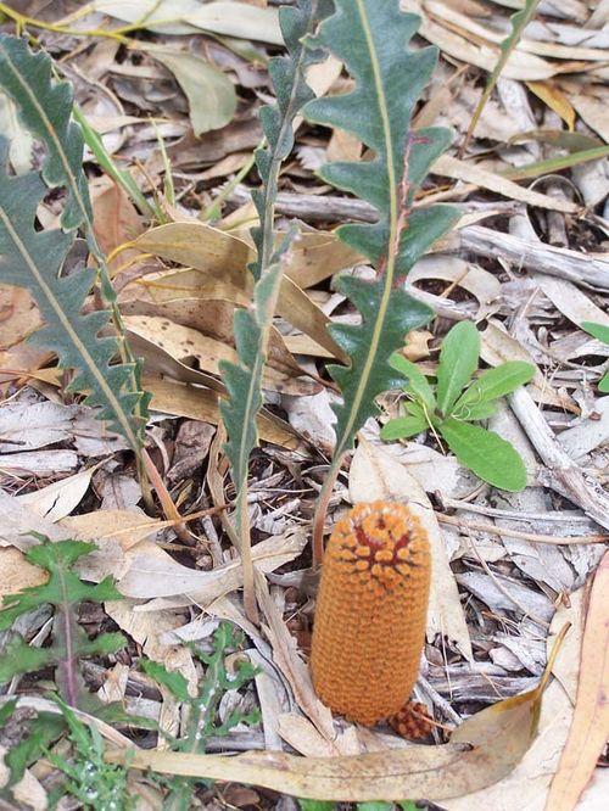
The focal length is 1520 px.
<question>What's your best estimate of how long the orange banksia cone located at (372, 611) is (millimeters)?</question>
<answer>It measures roughly 91 mm.</answer>
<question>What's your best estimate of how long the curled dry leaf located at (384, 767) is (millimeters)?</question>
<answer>It measures roughly 179 mm.</answer>
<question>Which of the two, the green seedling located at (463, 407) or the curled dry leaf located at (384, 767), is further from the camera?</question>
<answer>The farther one is the green seedling.</answer>
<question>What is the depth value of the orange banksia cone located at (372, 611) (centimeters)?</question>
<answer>I'd say 62.5 cm.</answer>
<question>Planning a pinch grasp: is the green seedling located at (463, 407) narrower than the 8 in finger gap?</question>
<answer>Yes.</answer>
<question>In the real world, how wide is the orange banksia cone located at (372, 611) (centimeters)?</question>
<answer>roughly 4.5 cm</answer>
